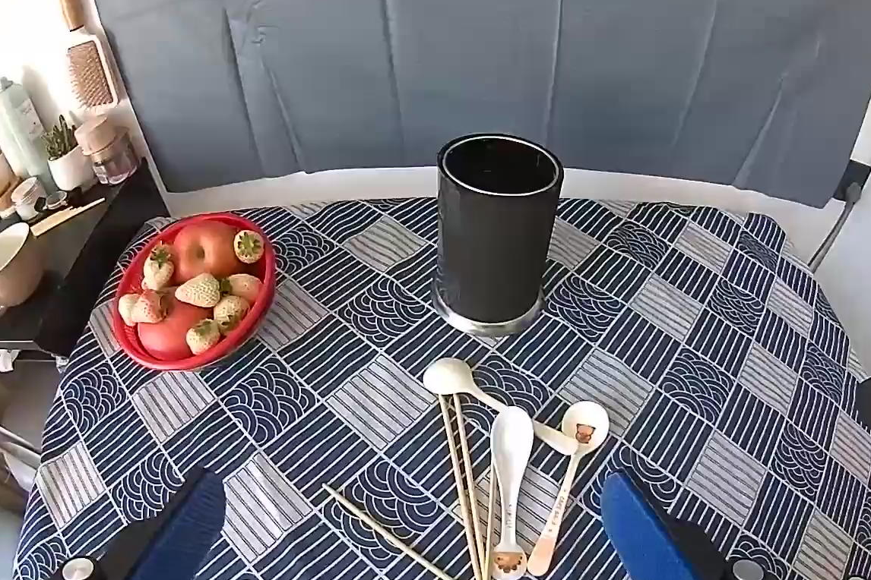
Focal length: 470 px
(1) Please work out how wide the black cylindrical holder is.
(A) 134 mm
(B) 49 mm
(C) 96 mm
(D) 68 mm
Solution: C
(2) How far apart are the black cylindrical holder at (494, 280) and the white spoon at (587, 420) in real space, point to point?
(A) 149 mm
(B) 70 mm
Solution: A
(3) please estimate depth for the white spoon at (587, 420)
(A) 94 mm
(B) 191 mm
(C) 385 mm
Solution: C
